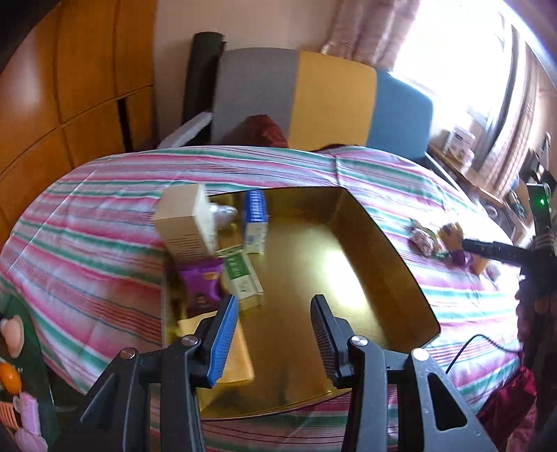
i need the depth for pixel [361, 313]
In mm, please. 240 mm.
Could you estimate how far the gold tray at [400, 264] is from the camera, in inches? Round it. 9 in.
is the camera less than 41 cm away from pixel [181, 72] No.
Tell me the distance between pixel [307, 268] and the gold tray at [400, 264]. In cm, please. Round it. 12 cm.
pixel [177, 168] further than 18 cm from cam Yes.
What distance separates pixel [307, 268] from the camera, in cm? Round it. 28 cm.
